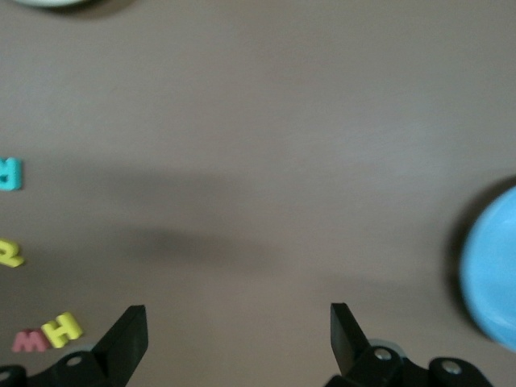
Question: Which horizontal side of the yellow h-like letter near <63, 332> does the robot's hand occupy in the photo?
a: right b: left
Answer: a

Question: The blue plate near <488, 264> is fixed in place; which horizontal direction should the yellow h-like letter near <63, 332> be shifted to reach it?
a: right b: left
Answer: a

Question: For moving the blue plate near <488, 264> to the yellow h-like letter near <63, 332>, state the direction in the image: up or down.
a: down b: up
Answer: a

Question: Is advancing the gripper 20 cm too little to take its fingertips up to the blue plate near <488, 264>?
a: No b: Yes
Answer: a

